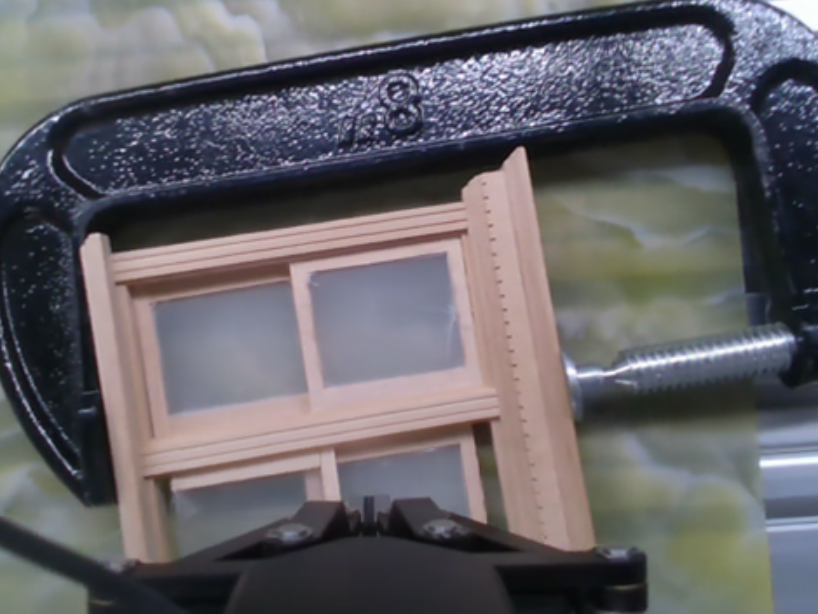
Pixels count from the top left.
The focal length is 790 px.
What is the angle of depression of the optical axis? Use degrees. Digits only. 88
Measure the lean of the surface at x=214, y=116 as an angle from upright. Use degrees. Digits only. 84
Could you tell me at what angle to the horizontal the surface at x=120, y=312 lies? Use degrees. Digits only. 70
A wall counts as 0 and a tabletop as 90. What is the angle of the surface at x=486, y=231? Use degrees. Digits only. 60
